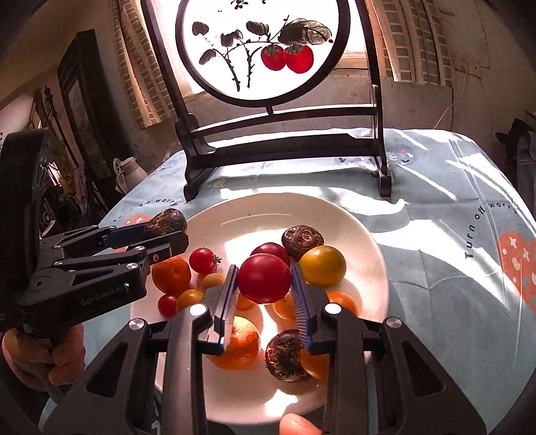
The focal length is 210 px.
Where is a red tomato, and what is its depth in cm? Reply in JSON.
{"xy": [265, 278], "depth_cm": 10.5}
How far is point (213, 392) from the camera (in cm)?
12.0
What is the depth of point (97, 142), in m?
1.053
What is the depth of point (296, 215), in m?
0.249
